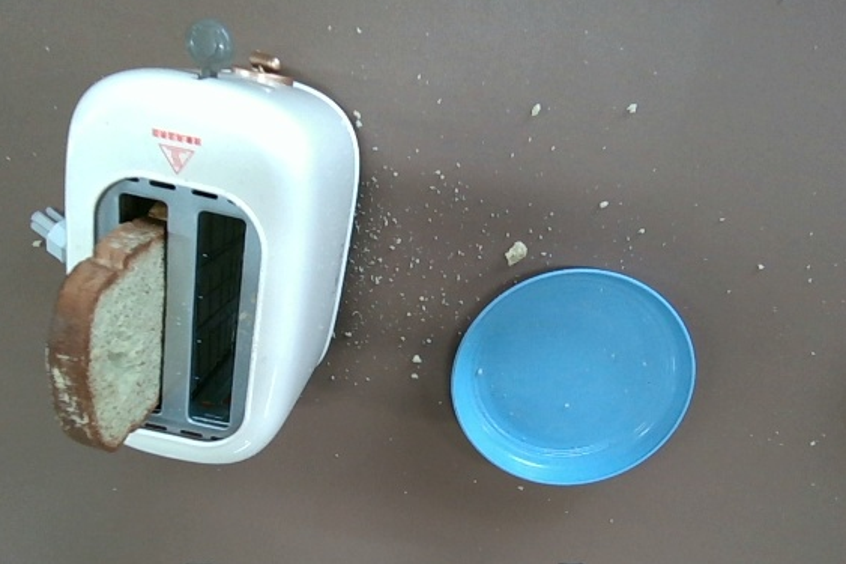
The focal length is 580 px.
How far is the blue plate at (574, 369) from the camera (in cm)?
47.7
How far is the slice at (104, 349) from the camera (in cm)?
28.5
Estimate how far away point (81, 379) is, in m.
0.262
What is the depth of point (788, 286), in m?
0.461
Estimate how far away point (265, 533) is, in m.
0.589
